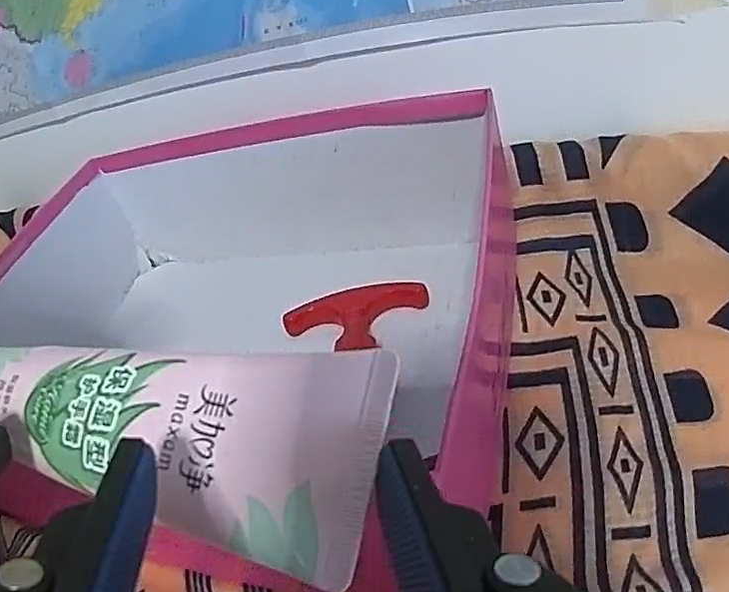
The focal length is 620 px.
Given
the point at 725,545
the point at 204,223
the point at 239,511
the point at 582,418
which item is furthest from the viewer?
the point at 204,223

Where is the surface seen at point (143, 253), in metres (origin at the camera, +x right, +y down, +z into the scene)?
(-0.173, -0.034, 0.460)

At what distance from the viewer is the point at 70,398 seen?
142mm

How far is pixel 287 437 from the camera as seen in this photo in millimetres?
124

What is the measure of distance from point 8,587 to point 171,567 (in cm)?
21.6

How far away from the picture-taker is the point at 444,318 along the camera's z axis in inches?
13.58

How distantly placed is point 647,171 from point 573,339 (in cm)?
11.2

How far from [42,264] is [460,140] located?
10.87 inches

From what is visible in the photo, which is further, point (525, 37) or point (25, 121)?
point (25, 121)

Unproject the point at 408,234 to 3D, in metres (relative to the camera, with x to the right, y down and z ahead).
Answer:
(0.029, -0.040, 0.396)

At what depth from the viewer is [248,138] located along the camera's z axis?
37.2 cm

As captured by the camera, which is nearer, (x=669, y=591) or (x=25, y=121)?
(x=669, y=591)

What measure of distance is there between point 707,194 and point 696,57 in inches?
3.22

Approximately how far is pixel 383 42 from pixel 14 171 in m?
0.395

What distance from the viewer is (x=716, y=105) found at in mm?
326

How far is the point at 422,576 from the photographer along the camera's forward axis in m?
0.084

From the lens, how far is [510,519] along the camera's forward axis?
24.5 centimetres

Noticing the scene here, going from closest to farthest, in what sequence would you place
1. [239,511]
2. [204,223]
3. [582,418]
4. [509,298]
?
1. [239,511]
2. [582,418]
3. [509,298]
4. [204,223]

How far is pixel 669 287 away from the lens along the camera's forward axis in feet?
1.071

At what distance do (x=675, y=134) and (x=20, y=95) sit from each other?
0.518 metres

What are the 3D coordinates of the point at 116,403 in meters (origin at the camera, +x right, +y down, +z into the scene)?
(-0.059, 0.026, 0.137)

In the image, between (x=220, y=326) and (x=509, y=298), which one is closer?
(x=509, y=298)

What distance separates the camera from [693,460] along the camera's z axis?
239mm
